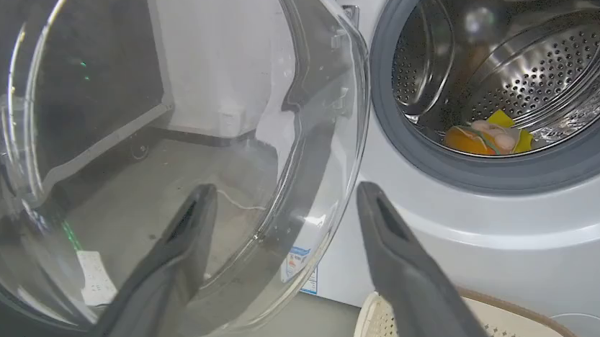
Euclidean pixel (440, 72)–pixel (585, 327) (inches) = 22
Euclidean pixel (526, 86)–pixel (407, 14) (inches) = 18
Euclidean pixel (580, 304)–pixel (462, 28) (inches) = 22
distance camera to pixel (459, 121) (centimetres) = 83
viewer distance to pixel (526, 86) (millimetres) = 724
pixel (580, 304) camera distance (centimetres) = 51
